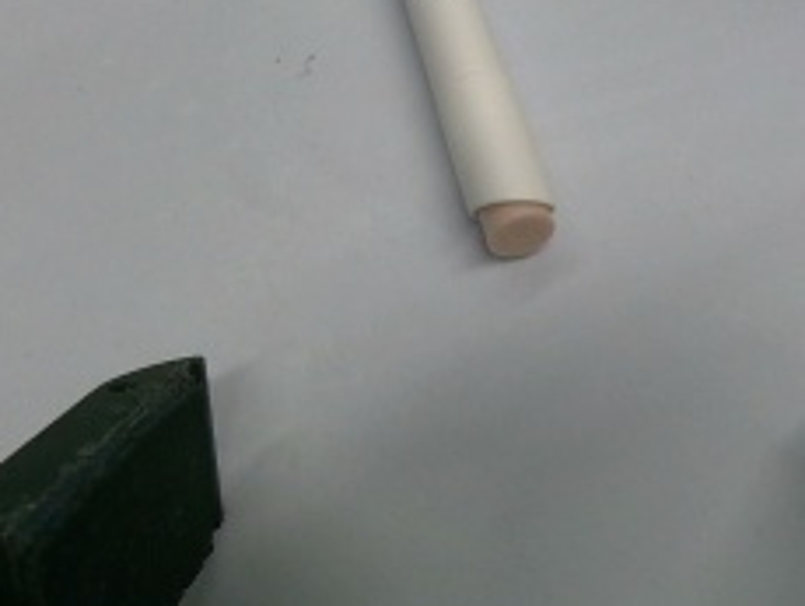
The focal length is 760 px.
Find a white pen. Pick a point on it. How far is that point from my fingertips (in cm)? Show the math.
Where the fingertips would meet: pixel (548, 394), depth ~ 11.4 cm
White pen: pixel (491, 145), depth ~ 11.5 cm
Ahead = object depth - fingertip depth = 11.5 - 11.4 = 0.1 cm
Right of the fingertips ~ -0.8 cm
Down from the fingertips ~ -3.7 cm
Distance = sqrt(ahead**2 + right**2 + down**2) = sqrt(0.1**2 + (-0.8)**2 + (-3.7)**2) = 3.8 cm
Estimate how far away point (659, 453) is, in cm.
10.5
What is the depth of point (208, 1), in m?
0.147
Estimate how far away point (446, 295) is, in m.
0.116
